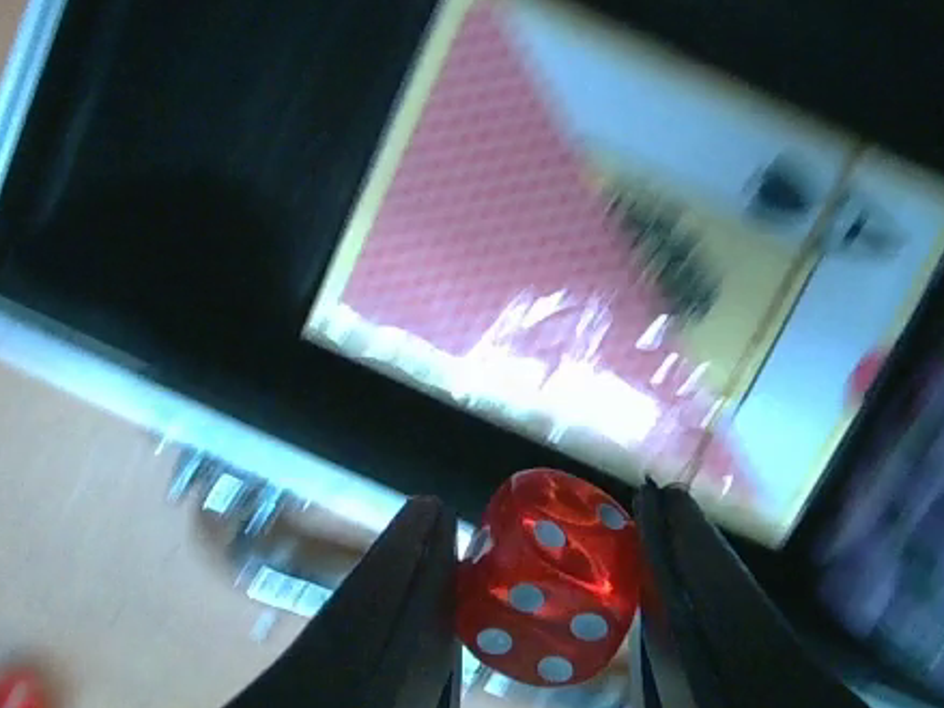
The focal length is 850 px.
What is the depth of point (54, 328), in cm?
13.9
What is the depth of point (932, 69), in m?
0.14
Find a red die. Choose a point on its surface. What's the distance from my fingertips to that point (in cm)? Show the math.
Where the fingertips would meet: at (543, 534), depth ≈ 9.5 cm
Red die: at (549, 569), depth ≈ 8.1 cm
Forward = object depth − fingertip depth = 8.1 − 9.5 = -1.4 cm
Right of the fingertips ≈ 0.0 cm
Down from the fingertips ≈ -0.2 cm
Straight-line distance = √(forward² + right² + down²) = √((-1.4)² + 0.0² + (-0.2)²) = 1.4 cm
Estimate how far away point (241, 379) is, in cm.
14.5
